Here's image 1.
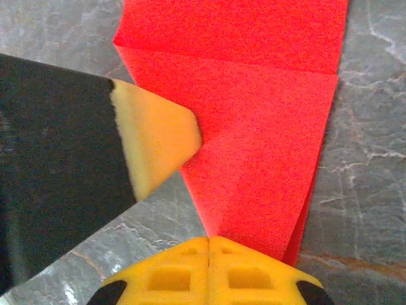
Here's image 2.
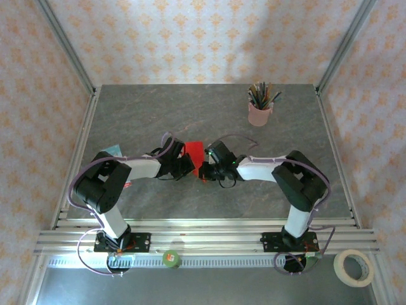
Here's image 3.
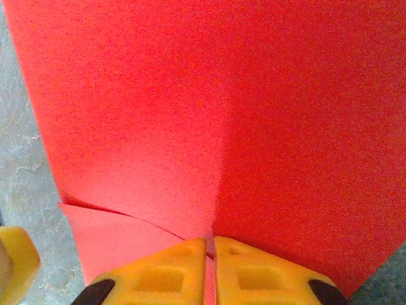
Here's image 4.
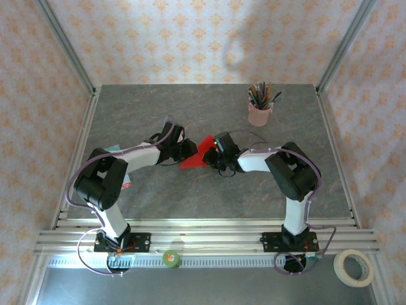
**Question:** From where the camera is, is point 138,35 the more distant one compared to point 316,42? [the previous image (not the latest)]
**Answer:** yes

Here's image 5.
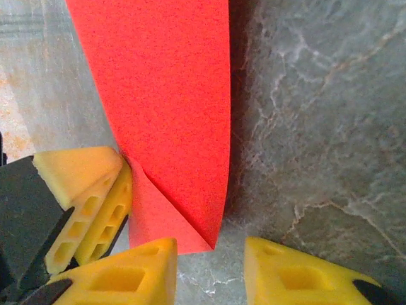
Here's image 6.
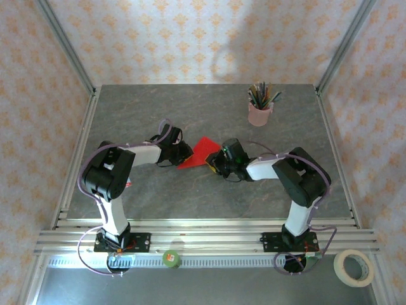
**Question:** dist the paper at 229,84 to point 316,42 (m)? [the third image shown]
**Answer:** The paper at 229,84 and point 316,42 are 0.025 metres apart.

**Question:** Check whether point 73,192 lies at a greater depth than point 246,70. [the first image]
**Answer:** no

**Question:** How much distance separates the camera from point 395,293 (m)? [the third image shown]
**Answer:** The camera is separated from point 395,293 by 0.060 metres.

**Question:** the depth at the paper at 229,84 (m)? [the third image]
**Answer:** The distance between the lens and the paper at 229,84 is 0.076 metres.

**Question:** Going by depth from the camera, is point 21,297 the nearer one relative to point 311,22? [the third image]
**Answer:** no

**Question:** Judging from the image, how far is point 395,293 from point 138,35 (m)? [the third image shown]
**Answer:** The vector from point 395,293 to point 138,35 has a length of 0.101 metres.

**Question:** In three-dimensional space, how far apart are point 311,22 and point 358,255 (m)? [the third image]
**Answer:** distance from point 311,22 to point 358,255 is roughly 0.055 metres

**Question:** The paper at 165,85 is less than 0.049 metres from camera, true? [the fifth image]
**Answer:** no

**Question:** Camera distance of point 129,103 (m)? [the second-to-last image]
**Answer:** Measured from the camera, point 129,103 is 0.122 metres away.

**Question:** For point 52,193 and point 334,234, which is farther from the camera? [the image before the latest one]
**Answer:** Checking point 52,193 against point 334,234, the farther from the camera turns out to be point 52,193.

